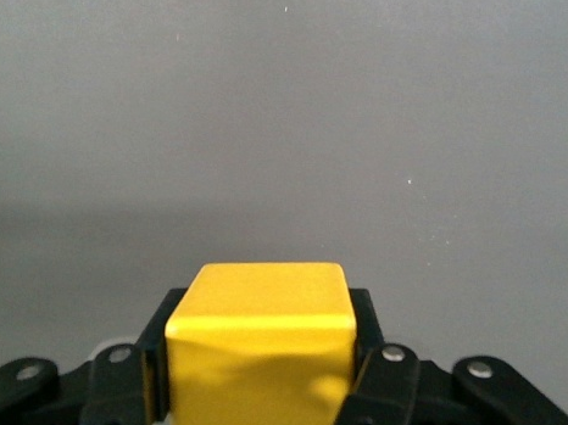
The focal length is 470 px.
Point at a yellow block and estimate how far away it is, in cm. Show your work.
Pixel: (260, 334)
Endpoints: (168, 353), (352, 353)
Apparent size = 352 − 168 = 184 px
True size ≈ 4.7 cm
Depth = focal length × true size ÷ apparent size = 470 × 4.7 ÷ 184 = 12.0 cm
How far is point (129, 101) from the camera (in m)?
0.533
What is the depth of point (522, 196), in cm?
53.3
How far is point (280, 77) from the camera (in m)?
0.521
